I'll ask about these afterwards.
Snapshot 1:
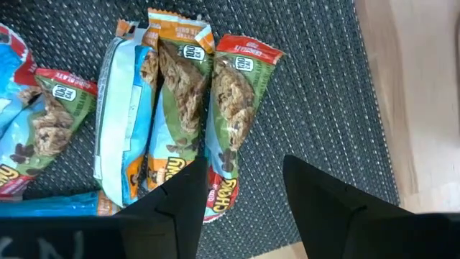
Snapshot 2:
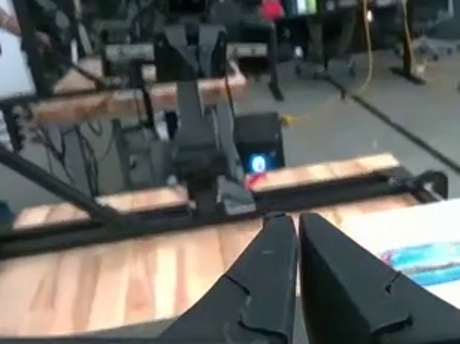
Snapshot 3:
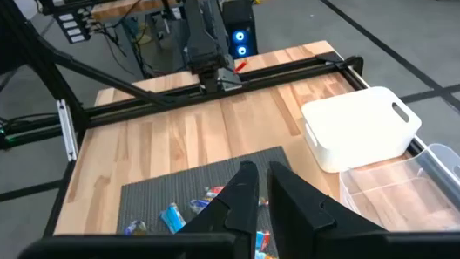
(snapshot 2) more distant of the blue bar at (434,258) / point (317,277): The blue bar at (434,258).
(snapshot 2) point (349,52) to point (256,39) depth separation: 4.238 meters.
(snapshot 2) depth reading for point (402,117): 3.771 meters.
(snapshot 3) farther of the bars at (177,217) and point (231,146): Point (231,146).
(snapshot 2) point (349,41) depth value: 4.581 meters.
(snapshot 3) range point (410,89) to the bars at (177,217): 2.049 meters.
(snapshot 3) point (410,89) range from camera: 1.958 meters.
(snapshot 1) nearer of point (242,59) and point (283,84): Point (242,59).
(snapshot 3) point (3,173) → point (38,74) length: 1.761 meters.
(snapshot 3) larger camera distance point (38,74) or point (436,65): Point (436,65).
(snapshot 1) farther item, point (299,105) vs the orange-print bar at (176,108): Point (299,105).
